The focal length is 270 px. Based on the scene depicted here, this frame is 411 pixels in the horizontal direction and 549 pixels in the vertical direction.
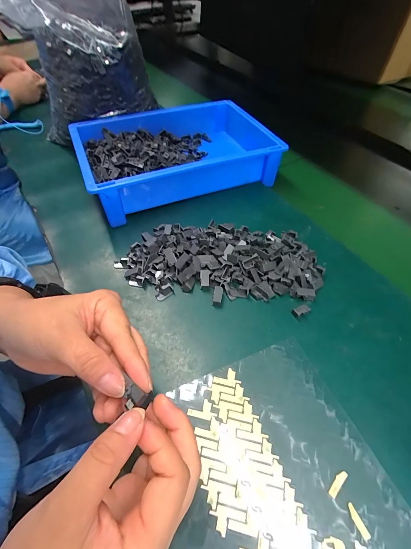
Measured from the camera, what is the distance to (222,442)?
23.4cm

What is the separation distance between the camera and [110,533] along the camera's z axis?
12.5 centimetres

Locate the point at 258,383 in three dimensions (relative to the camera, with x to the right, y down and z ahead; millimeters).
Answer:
(52, 106, 265)

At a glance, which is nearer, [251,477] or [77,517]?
[77,517]

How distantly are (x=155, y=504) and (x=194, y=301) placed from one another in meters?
0.213

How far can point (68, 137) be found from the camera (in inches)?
21.08

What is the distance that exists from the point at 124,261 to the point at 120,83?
0.310 meters

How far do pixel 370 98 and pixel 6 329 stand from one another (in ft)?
3.305

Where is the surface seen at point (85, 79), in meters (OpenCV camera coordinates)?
(-0.188, -0.302, 0.429)

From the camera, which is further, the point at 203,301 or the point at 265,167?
the point at 265,167

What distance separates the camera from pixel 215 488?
0.216m

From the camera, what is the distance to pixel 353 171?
567 millimetres

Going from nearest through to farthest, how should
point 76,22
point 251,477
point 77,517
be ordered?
point 77,517
point 251,477
point 76,22

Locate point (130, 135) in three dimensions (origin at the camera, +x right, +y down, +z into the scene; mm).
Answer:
(-131, -242, 480)

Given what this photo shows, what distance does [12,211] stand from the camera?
77.7cm

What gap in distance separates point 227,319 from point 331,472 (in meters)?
0.163

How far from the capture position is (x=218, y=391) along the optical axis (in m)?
0.261

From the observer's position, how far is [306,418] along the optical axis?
0.245m

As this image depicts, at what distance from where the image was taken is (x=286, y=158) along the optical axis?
54.7cm

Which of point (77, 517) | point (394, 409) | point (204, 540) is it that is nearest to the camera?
point (77, 517)

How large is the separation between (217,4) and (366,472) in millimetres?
1397

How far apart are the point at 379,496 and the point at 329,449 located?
44 mm

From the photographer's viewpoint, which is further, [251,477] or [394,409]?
[394,409]
